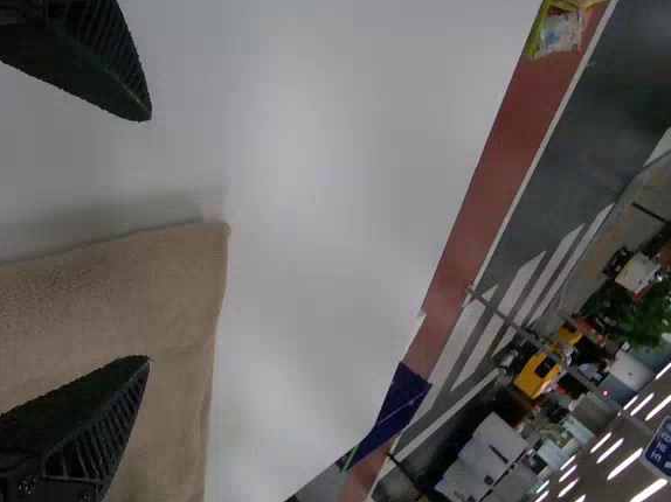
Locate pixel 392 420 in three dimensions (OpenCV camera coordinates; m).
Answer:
(0.302, 0.905, 2.465)

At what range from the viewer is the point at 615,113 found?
12.018 feet

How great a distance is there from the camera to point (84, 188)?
9.93 inches

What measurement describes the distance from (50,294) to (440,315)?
3649mm

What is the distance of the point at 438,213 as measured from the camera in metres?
0.564

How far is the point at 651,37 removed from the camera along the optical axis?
3.207 meters

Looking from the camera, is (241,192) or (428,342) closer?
(241,192)

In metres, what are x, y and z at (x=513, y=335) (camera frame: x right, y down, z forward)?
(2.495, 1.185, 6.452)

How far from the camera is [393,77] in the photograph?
36.4cm

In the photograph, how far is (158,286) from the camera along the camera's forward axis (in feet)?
1.052

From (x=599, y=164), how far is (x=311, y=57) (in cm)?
469.0

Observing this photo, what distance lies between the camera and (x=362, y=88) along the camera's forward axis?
349mm

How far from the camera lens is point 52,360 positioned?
0.299 m

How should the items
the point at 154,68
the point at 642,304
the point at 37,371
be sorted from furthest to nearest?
the point at 642,304
the point at 37,371
the point at 154,68

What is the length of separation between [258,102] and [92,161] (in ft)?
0.350

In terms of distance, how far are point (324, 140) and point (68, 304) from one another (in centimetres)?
21.0

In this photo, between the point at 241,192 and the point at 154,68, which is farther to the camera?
the point at 241,192
